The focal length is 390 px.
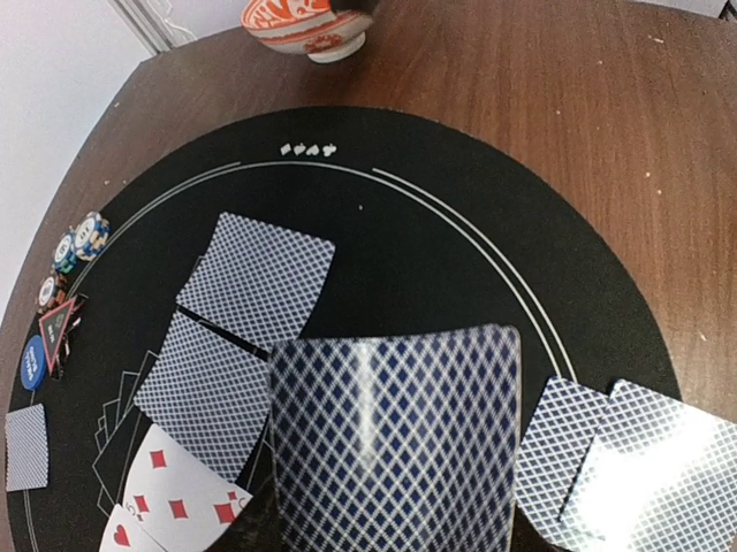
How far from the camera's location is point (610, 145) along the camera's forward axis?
17.6 centimetres

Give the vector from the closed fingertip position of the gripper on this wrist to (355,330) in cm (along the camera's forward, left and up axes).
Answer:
(8.1, 1.2, 3.3)

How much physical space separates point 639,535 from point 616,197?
0.15 metres

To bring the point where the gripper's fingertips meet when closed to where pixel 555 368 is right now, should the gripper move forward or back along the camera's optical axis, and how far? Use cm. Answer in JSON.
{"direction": "forward", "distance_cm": 5.1}

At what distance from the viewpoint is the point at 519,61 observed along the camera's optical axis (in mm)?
217

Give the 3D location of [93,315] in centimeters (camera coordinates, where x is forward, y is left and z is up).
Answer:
(23.1, 20.9, -2.1)

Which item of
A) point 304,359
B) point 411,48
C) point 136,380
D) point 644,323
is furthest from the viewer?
point 411,48

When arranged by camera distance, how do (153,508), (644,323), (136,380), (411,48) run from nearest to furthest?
(644,323) < (153,508) < (136,380) < (411,48)

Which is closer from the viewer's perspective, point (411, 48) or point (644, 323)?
point (644, 323)

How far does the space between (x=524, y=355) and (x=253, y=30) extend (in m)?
0.26

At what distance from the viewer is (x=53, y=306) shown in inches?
9.60

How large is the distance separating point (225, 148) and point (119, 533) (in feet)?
0.87

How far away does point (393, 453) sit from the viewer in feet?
0.20

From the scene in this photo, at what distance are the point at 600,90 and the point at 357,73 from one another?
167 millimetres

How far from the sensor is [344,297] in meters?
0.18

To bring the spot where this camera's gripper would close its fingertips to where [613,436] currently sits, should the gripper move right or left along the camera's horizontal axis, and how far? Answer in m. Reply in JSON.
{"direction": "right", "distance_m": 0.090}

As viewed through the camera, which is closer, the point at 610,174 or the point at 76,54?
the point at 610,174

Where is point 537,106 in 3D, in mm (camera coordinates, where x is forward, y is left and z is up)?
(198, -93, 106)

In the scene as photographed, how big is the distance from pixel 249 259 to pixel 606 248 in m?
0.18

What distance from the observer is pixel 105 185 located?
0.30 meters

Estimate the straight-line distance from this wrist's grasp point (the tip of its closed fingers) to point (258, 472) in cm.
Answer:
9.3

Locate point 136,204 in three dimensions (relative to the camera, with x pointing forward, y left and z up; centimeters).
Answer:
(26.3, 19.3, 6.6)

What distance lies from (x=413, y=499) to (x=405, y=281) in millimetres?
123

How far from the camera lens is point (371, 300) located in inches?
6.97

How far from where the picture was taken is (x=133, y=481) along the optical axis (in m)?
0.17

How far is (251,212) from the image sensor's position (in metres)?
0.22

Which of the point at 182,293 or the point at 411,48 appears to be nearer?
the point at 182,293
